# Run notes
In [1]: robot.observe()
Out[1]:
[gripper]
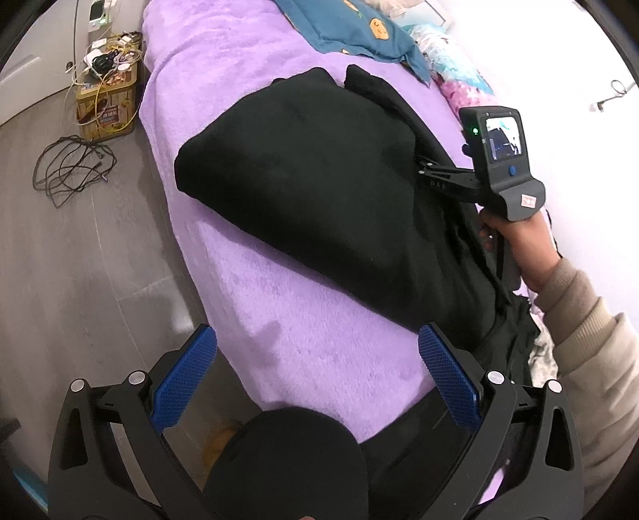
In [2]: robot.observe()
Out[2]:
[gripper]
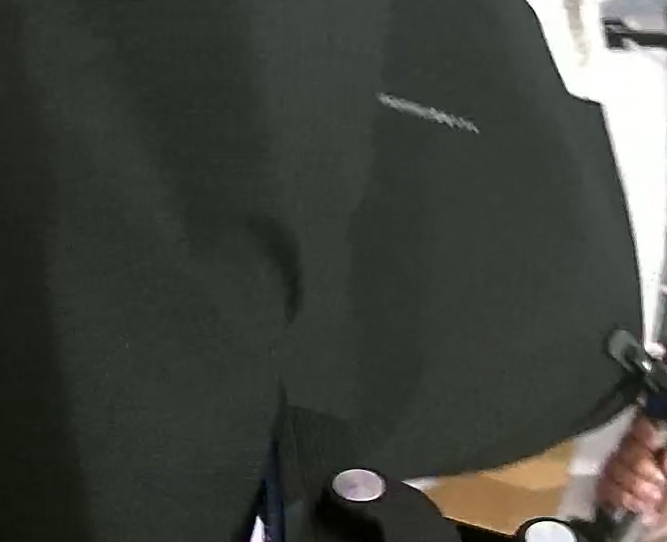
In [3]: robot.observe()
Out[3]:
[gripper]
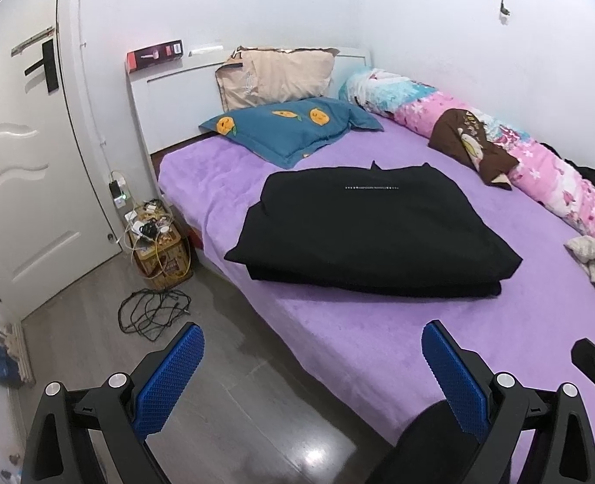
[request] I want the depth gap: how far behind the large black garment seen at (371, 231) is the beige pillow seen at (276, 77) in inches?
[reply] approximately 22.2 inches
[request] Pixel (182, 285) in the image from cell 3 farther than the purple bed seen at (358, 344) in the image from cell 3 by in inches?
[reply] approximately 24.1 inches
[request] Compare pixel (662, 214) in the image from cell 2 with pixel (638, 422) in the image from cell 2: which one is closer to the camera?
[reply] pixel (638, 422) in the image from cell 2
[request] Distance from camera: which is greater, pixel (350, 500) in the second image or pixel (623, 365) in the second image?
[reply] pixel (623, 365) in the second image
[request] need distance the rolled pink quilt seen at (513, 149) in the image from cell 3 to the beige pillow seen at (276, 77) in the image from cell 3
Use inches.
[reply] approximately 44.6 inches
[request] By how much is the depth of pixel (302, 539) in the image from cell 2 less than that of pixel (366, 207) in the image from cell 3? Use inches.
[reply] 18.0 inches
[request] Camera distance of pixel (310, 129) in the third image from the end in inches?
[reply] approximately 10.1 inches
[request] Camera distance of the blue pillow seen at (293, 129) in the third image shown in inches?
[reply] approximately 36.9 inches
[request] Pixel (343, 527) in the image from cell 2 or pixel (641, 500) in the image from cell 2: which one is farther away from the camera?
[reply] pixel (641, 500) in the image from cell 2
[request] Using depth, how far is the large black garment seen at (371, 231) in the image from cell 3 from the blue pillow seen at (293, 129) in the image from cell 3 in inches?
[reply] approximately 24.4 inches
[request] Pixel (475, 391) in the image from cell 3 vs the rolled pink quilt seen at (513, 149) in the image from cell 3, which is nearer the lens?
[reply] pixel (475, 391) in the image from cell 3
